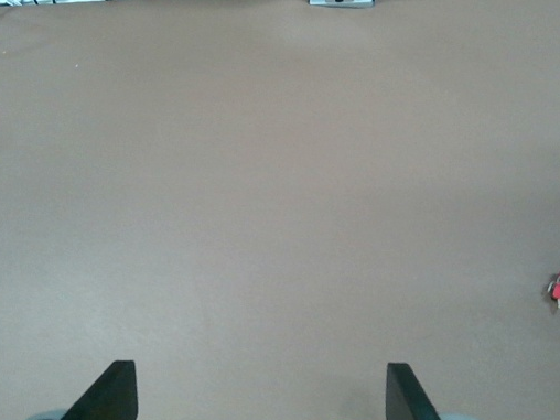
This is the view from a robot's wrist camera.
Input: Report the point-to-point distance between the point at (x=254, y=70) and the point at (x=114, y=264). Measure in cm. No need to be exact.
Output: about 28 centimeters
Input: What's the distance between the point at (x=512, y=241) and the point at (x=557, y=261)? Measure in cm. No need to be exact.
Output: about 4 centimeters
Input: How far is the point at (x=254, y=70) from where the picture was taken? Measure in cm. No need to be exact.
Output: about 54 centimeters
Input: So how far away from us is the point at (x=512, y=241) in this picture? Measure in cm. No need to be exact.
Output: about 39 centimeters
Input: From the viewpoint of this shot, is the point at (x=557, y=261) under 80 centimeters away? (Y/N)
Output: Y
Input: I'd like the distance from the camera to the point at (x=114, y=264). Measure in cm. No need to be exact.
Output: about 45 centimeters
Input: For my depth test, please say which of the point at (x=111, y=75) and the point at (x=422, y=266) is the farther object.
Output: the point at (x=111, y=75)
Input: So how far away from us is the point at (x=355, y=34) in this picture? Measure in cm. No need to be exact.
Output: about 53 centimeters
